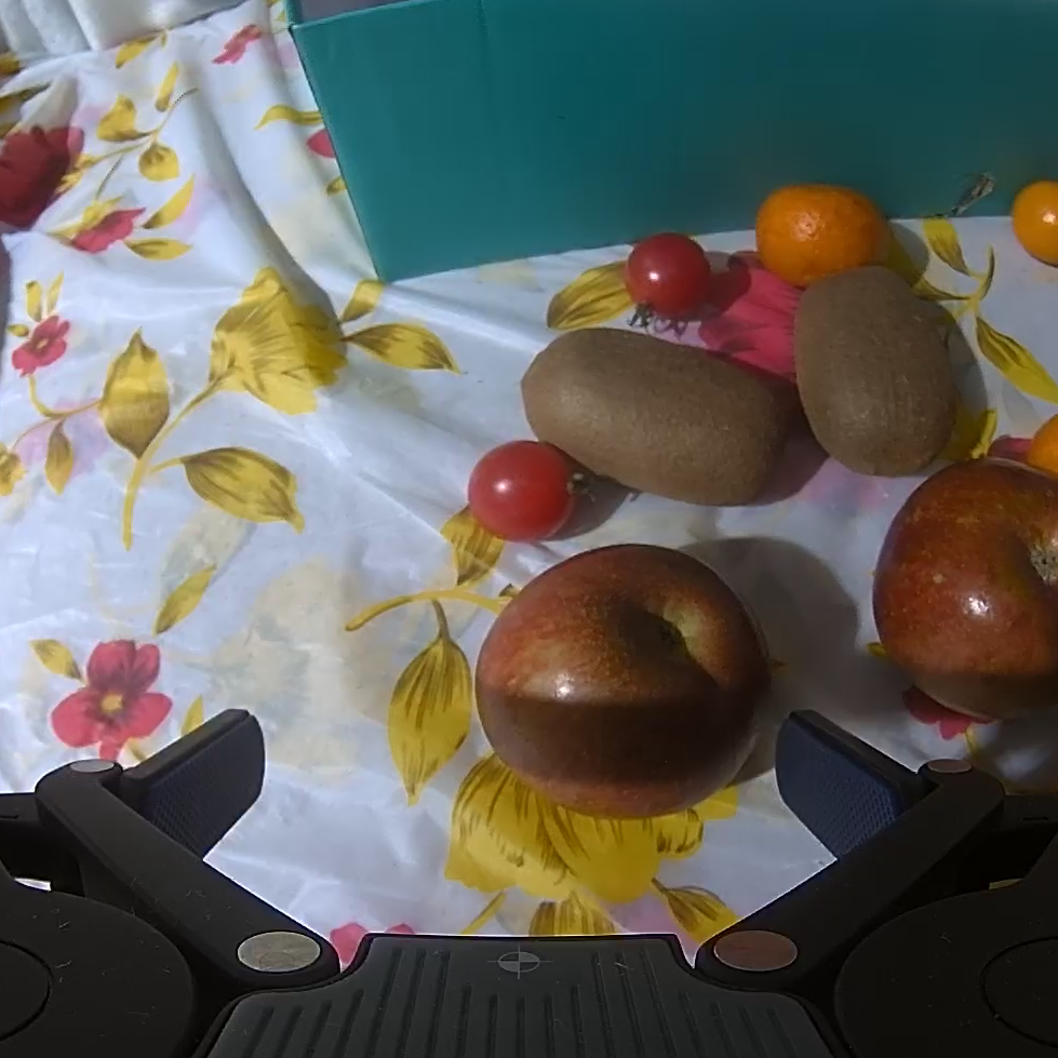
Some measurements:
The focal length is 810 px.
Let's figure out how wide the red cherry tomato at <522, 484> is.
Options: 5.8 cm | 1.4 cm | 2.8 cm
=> 2.8 cm
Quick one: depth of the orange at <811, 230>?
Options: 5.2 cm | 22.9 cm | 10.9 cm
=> 22.9 cm
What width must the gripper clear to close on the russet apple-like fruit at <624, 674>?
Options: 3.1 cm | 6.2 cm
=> 6.2 cm
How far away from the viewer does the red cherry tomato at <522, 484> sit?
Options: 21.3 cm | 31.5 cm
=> 21.3 cm
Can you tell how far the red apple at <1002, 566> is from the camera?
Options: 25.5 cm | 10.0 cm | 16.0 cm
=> 16.0 cm
